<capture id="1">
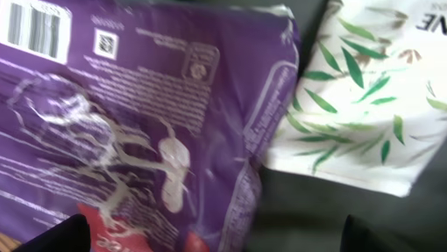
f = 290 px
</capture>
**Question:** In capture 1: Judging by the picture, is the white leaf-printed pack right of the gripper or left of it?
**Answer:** right

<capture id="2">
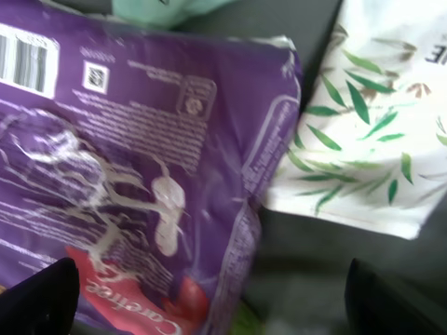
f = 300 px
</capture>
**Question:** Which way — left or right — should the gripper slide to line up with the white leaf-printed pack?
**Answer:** right

